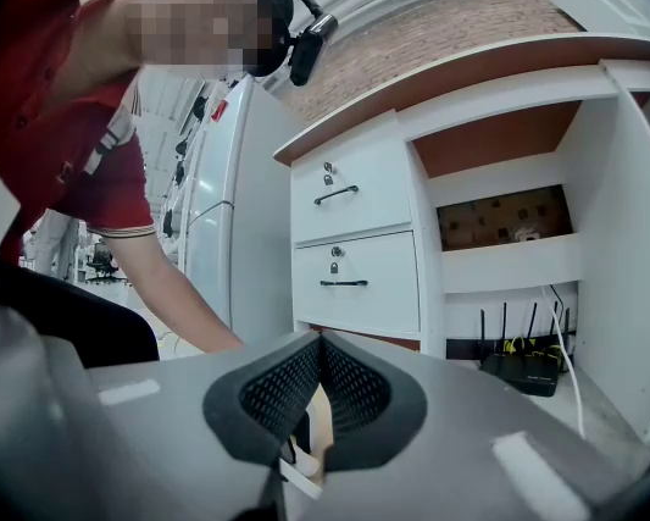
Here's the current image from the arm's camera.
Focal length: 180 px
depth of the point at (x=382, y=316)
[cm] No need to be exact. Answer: Maybe 33 centimetres.
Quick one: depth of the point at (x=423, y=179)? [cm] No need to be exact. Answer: Estimated at 45 centimetres.
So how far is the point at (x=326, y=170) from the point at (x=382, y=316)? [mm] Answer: It's about 323 millimetres.
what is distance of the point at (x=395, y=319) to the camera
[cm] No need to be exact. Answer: Roughly 31 centimetres from the viewpoint.
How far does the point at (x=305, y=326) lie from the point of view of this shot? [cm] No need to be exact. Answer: 46 centimetres or so.
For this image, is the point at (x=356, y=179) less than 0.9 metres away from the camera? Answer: yes
